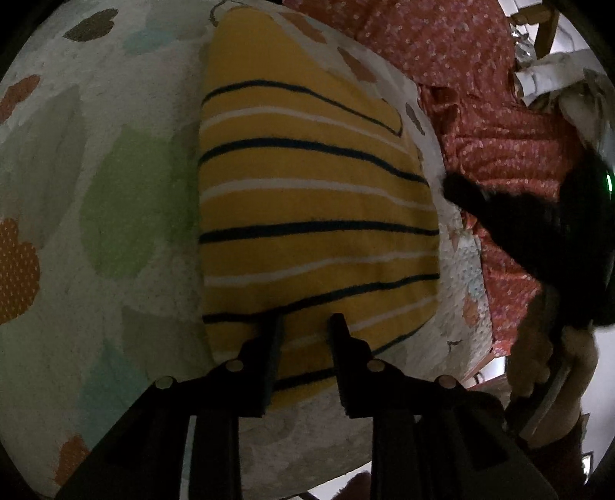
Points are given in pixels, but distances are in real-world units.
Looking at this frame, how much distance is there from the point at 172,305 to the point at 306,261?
0.081 meters

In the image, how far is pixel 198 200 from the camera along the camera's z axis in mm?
138

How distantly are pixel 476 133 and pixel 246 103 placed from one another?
0.644 m

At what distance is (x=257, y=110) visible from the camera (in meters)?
0.106

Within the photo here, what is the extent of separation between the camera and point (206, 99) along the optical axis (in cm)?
10.5

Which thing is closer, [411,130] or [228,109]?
[228,109]

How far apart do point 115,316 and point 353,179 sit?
0.166 meters

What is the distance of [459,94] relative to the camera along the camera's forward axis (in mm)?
432

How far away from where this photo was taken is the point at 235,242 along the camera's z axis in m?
0.106

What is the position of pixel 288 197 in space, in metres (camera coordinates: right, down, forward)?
(-0.009, -0.030, 0.115)

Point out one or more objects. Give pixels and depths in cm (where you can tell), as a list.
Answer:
- green lamp (608, 181)
- yellow garment (315, 200): 12.4 cm

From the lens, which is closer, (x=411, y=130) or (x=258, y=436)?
(x=258, y=436)

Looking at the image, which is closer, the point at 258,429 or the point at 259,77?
the point at 259,77

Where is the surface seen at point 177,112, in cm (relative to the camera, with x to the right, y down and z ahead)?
(-9.6, -10.9, 13.3)

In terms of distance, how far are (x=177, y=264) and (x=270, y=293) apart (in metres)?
0.061

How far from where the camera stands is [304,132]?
12.1 cm

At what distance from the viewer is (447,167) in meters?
0.464

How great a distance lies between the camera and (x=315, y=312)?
4.82 inches
